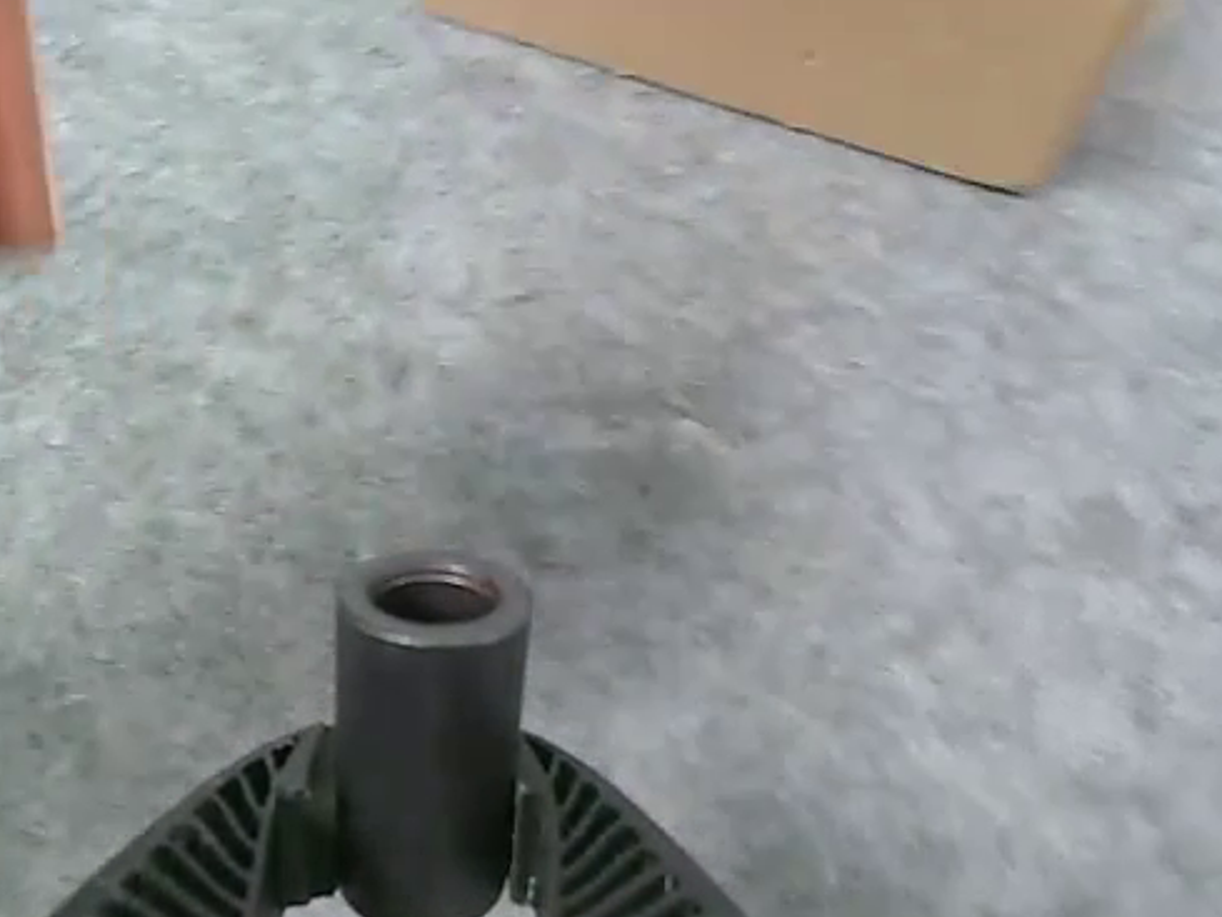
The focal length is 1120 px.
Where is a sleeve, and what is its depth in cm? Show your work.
Position in the image: (433, 700)
Edges: (330, 739), (518, 746)
Apparent size = √((518 − 330)² + (746 − 739)²) = 188 px
True size ≈ 2.0 cm
Distance from the camera = focal length × true size ÷ apparent size = 1120 × 2.0 ÷ 188 = 11.9 cm
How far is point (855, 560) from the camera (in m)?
0.262
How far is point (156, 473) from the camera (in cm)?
26.8
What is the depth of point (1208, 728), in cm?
24.6
